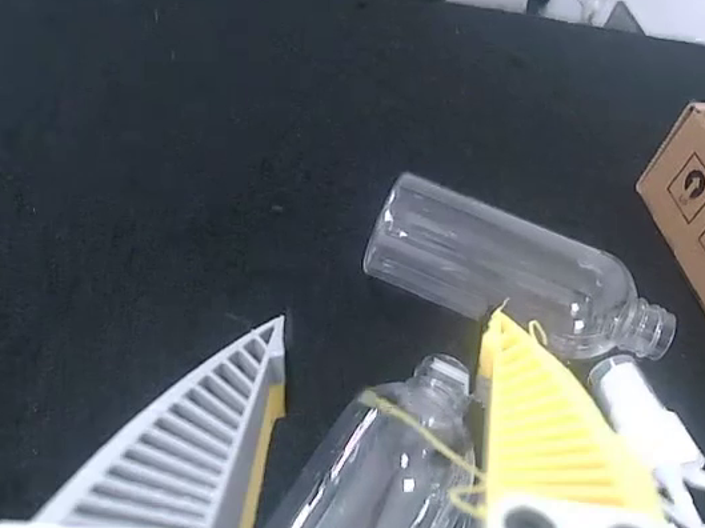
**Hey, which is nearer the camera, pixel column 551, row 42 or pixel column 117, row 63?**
Pixel column 117, row 63.

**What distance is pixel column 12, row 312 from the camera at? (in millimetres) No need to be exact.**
216 mm.

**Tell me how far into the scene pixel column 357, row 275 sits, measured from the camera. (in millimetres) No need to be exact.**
251 mm.

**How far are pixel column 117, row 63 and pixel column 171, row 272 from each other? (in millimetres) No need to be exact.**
148 mm.

